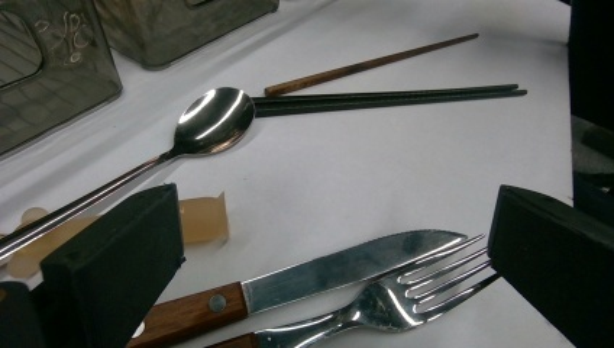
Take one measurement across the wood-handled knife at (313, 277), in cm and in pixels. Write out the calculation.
Real span ≈ 13.8 cm
Endpoints: (143, 330), (458, 233)
Span in pixels = √((458 − 143)² + (330 − 233)²) = 330 px
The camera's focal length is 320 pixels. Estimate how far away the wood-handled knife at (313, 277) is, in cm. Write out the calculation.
Depth = focal length × real span / span in pixels = 320 × 13.8 / 330 = 13.4 cm
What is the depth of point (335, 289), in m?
0.128
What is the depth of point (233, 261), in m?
0.132
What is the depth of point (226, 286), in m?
0.119
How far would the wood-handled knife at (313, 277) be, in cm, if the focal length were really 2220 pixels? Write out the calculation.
Depth = focal length × real span / span in pixels = 2220 × 13.8 / 330 = 92.8 cm
